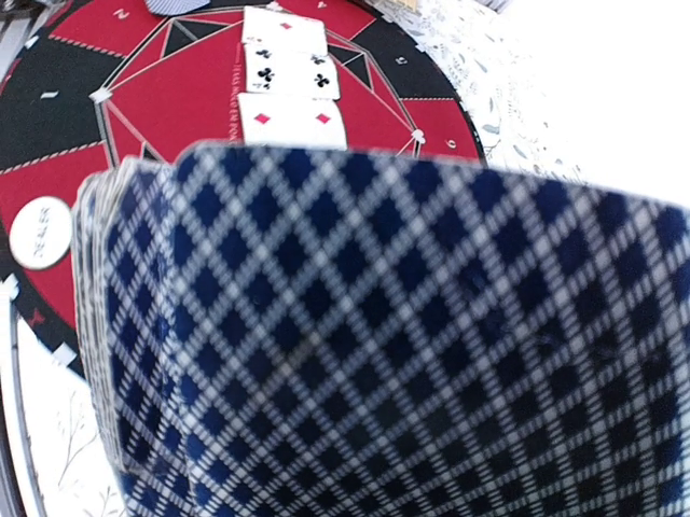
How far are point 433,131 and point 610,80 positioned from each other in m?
0.40

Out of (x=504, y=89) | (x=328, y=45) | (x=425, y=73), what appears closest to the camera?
(x=328, y=45)

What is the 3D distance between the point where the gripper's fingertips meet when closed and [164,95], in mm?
274

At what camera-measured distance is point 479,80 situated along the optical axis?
0.45m

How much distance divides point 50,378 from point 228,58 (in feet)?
0.93

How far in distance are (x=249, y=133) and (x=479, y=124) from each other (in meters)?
0.28

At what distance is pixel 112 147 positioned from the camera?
0.708 feet

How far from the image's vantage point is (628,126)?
0.44 metres

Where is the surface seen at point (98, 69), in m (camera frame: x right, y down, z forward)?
(-0.201, -0.151, 0.223)

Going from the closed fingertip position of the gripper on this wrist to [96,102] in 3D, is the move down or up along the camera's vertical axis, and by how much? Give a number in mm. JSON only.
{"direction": "up", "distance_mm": 169}

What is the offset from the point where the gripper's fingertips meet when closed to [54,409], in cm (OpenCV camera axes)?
(-17.7, 4.0, 6.5)

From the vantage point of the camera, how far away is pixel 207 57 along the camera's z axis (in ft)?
0.89

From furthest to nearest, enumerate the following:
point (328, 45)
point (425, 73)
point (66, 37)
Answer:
point (425, 73)
point (328, 45)
point (66, 37)

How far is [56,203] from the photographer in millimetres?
187

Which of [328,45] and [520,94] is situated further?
[520,94]

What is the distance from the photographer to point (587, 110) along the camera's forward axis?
1.658 ft

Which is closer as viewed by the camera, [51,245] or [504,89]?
[51,245]

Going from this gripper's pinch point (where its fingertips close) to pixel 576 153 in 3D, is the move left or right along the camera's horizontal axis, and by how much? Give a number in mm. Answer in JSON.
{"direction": "right", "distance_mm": 389}

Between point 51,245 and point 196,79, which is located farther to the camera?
point 196,79

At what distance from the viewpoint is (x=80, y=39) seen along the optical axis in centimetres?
22.0

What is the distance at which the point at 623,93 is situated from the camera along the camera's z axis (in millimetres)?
438

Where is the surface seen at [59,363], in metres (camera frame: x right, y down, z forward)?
(-0.172, 0.064, 0.167)

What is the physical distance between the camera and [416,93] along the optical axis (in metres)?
0.37

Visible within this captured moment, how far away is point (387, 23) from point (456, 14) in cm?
19.5

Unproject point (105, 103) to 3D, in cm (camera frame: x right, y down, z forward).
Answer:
(-18.3, -11.5, 22.0)

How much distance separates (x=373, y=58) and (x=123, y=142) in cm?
26.8

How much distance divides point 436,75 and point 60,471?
1.675 ft
